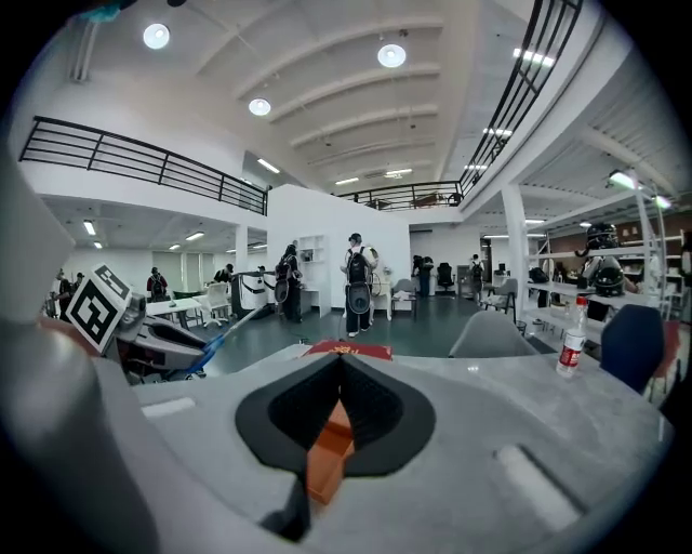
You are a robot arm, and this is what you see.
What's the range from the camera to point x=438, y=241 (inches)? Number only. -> 196.3
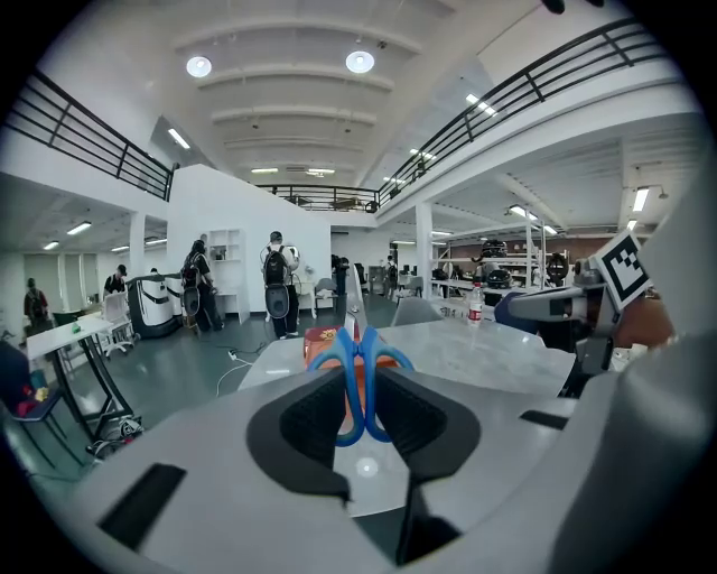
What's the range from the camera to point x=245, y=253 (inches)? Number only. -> 123.3
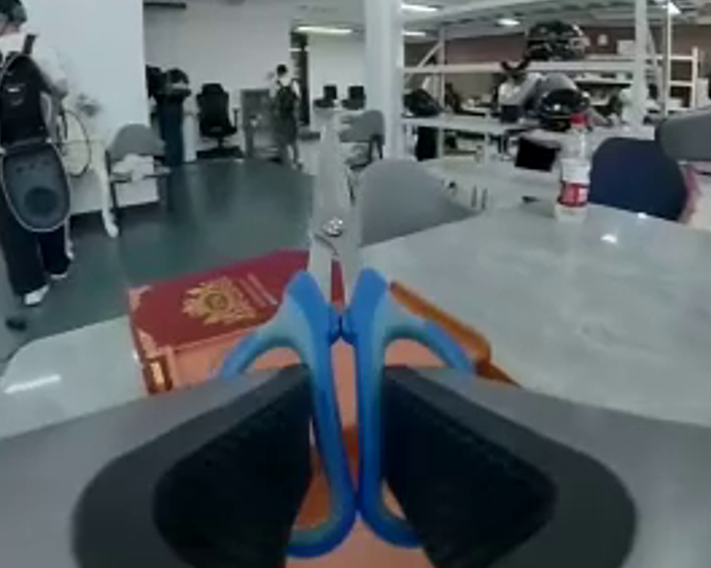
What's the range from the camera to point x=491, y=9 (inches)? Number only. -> 91.1
